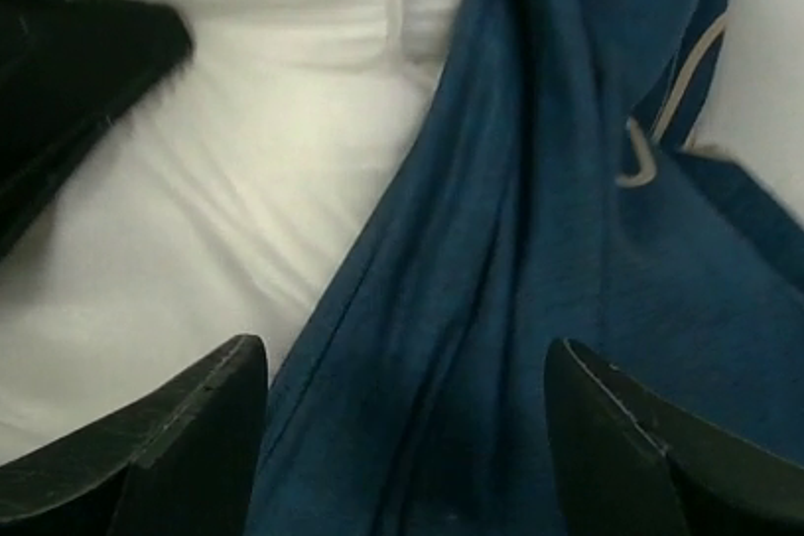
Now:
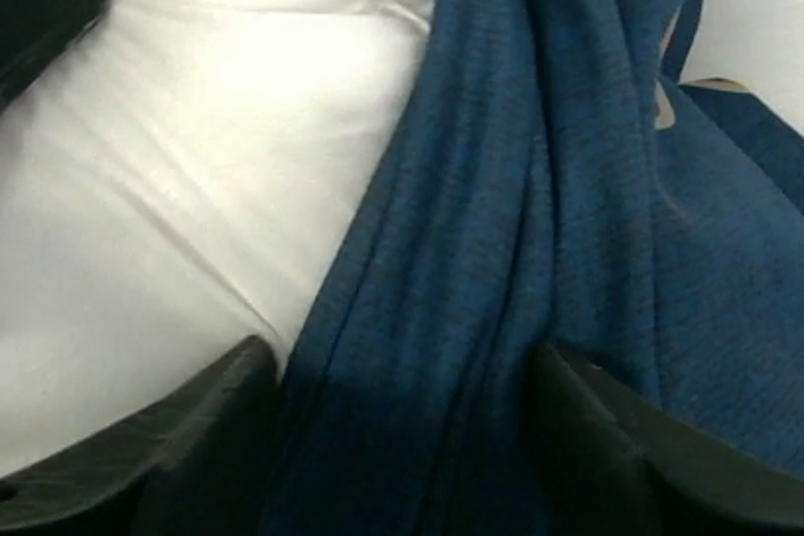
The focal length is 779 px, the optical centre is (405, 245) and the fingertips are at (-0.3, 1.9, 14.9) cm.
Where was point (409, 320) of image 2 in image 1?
[396, 317]
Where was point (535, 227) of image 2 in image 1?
[499, 252]
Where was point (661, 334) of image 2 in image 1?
[604, 347]
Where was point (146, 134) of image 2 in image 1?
[208, 154]
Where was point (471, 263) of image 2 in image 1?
[446, 276]
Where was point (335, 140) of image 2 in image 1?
[352, 172]
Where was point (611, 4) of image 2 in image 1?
[590, 81]
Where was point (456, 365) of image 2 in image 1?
[426, 355]
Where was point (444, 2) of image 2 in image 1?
[449, 71]
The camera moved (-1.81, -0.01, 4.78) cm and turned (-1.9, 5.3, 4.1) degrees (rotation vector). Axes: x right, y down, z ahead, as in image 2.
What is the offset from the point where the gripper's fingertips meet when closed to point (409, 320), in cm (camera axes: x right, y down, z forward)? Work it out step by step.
Match in image 1: (396, 317)
Lens distortion: small
Without the rotation = (396, 317) rotated by (1.9, -5.3, -4.1) degrees = (328, 294)
Shift in x = 328 - 409 = -81 px
Pixels from centre = 328 - 405 = -77 px
Depth = (focal length × move right - pixels from centre × move ahead) / shift = (779 × (-1.81) - (-77) × 4.78) / (-81) = (-1409.99 - (-368.06)) / (-81) = -1041.93 / (-81) = 12.9 cm
Right of the camera = (x - centre x) × depth / focal length = (409 - 405) × 12.9 / 779 = 0.1 cm
Down from the camera = (y - centre y) × depth / focal length = (320 - 245) × 12.9 / 779 = 1.2 cm
From the fingertips = (right, down, depth) - fingertips = (0.1, 1.2, 12.9) - (-0.3, 1.9, 14.9) = (0.4, -0.7, -2.0) cm
Is that point where the fingertips would close? no
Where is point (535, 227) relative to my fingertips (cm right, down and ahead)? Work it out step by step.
Match in image 1: (499, 252)
Lens distortion: small
Without the rotation = (499, 252) rotated by (1.9, -5.3, -4.1) degrees = (426, 222)
Shift in x = 426 - 535 = -109 px
Pixels from centre = 426 - 405 = 21 px
Depth = (focal length × move right - pixels from centre × move ahead) / shift = (779 × (-1.81) - 21 × 4.78) / (-109) = (-1409.99 - 100.38) / (-109) = -1510.37 / (-109) = 13.9 cm
Right of the camera = (x - centre x) × depth / focal length = (535 - 405) × 13.9 / 779 = 2.3 cm
Down from the camera = (y - centre y) × depth / focal length = (227 - 245) × 13.9 / 779 = -0.3 cm
From the fingertips = (right, down, depth) - fingertips = (2.3, -0.3, 13.9) - (-0.3, 1.9, 14.9) = (2.6, -2.2, -1.0) cm
Is that point where the fingertips would close? no
